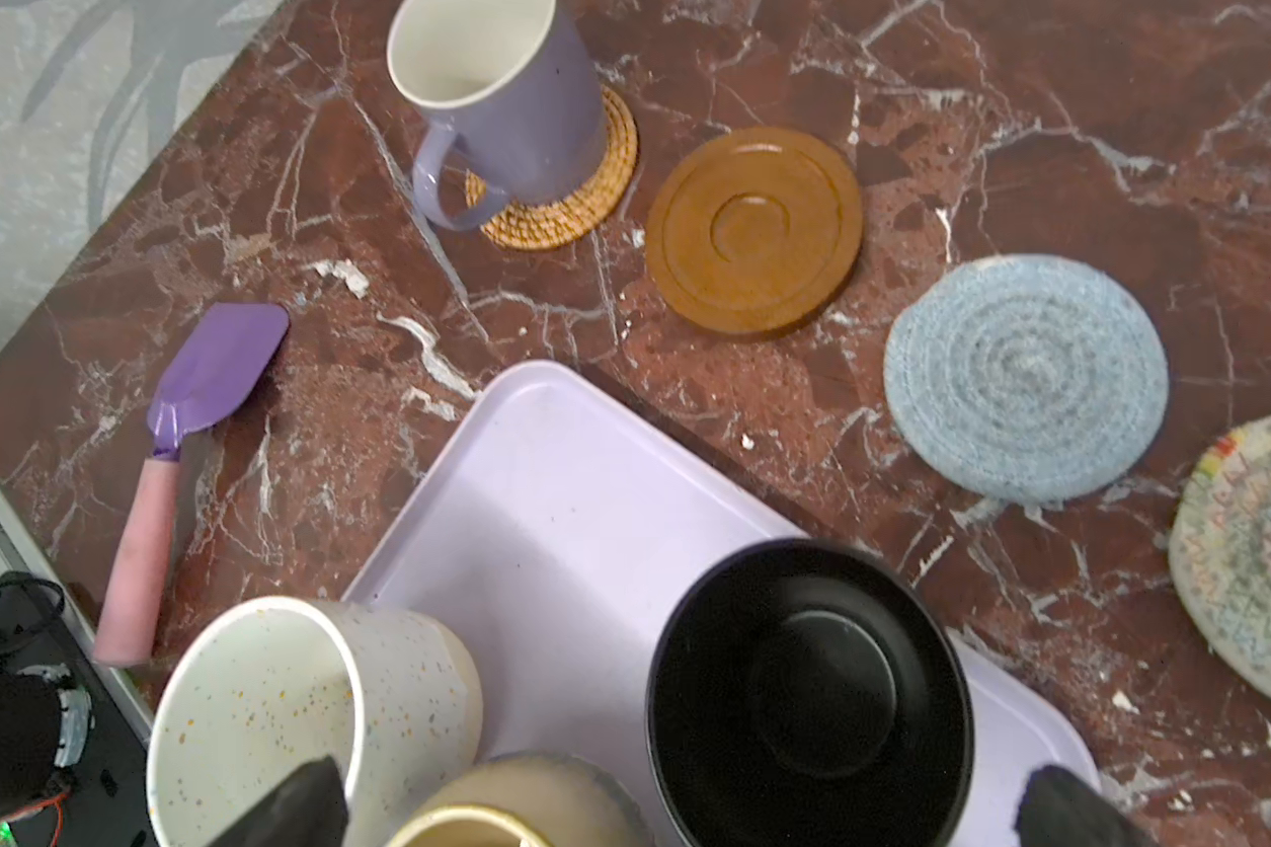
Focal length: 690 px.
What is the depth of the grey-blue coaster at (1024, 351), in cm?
28.9
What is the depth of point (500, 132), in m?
0.33
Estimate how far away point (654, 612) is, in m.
0.31
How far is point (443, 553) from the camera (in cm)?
34.3
